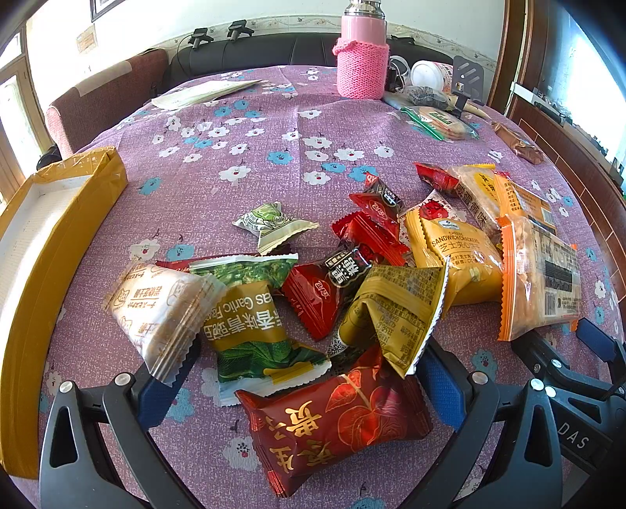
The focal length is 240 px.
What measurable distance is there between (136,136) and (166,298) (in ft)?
1.011

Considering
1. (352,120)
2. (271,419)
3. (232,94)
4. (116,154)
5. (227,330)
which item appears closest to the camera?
(271,419)

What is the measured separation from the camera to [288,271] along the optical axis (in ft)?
0.333

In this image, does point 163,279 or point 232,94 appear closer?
point 163,279

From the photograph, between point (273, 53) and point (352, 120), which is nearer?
point (352, 120)

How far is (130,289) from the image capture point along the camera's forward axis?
88 mm

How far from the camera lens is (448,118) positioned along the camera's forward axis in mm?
260

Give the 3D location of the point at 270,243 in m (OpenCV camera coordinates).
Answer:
(-0.016, -0.007, 0.123)

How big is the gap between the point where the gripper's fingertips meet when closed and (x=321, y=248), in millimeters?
44

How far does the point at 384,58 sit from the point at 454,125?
0.143 m

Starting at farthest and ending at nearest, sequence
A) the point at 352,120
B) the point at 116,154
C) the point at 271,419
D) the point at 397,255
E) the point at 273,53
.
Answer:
the point at 273,53
the point at 352,120
the point at 116,154
the point at 397,255
the point at 271,419

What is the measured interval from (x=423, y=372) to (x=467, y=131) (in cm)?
33.6

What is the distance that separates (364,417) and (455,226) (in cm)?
10.9

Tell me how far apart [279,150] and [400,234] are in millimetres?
136

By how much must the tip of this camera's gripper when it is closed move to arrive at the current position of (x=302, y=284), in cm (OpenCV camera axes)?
(0.1, -2.2, -1.5)

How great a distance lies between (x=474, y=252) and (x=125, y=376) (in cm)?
16.9

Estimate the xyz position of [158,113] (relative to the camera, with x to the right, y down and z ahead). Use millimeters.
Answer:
(-270, -271, 337)

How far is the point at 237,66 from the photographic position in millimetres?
1021

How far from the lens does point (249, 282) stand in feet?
0.301

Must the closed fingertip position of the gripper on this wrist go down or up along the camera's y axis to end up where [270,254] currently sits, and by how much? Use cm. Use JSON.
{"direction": "up", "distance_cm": 3.6}

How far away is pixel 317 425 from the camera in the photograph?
0.065 meters

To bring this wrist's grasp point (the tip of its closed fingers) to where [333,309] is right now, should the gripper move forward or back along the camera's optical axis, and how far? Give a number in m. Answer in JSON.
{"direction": "back", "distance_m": 0.019}

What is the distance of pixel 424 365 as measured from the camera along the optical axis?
0.273ft

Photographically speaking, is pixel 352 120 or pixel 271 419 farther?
pixel 352 120

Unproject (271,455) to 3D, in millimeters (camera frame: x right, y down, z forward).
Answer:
(-10, 68, 62)

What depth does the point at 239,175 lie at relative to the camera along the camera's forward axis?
18.9 cm

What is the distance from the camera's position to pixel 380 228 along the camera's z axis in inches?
5.05
